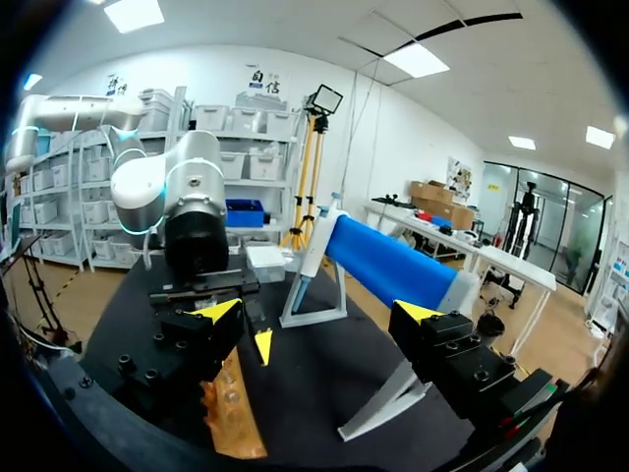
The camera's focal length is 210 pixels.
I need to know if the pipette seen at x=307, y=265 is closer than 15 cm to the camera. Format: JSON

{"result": false}

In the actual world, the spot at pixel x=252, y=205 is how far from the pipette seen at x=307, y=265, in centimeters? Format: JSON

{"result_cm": 195.4}

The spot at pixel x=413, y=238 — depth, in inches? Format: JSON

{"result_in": 118.8}

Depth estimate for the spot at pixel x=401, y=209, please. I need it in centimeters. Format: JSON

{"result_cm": 211.0}

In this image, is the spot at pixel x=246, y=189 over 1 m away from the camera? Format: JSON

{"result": true}

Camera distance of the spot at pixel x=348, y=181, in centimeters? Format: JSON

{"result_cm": 271.4}

